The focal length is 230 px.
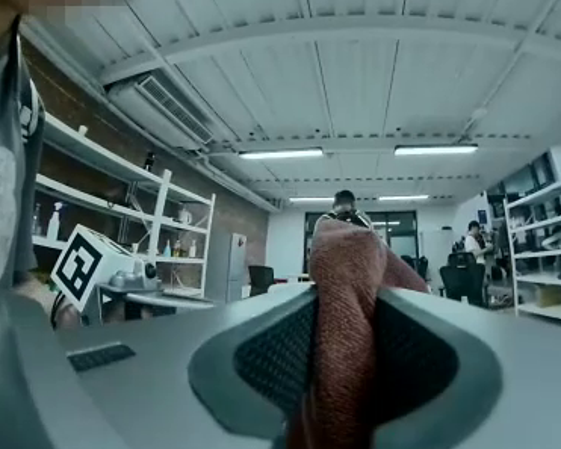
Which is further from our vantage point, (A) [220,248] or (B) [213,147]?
(A) [220,248]

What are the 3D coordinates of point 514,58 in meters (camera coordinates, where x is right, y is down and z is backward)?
(1.854, -1.314, -0.874)

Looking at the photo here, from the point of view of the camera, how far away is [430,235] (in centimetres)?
464.8

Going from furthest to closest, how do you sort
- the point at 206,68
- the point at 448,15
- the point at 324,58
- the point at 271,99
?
the point at 271,99
the point at 206,68
the point at 324,58
the point at 448,15

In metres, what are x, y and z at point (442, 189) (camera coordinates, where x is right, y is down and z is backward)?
(3.475, -0.647, -4.067)

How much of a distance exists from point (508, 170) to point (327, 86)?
4.10 m

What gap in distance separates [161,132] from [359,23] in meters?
2.97

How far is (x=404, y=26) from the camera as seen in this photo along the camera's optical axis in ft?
3.53

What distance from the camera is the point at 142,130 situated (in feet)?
9.91

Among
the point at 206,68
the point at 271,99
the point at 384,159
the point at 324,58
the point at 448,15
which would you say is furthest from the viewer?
the point at 384,159

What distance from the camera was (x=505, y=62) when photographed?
1099mm

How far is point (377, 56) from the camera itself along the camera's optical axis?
159.1cm

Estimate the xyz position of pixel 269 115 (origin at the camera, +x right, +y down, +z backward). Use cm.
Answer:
(-19.6, -144.9, -289.9)

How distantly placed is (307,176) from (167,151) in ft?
9.22

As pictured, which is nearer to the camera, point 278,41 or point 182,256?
point 278,41

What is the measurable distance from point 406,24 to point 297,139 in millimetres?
2433

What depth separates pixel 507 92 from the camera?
56.75 inches

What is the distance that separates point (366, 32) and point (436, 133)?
2218mm

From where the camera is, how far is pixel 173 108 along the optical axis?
2595 mm

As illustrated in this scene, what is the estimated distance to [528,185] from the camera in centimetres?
390.7

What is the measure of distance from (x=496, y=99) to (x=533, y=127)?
1.21m

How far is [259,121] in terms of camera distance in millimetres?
3101
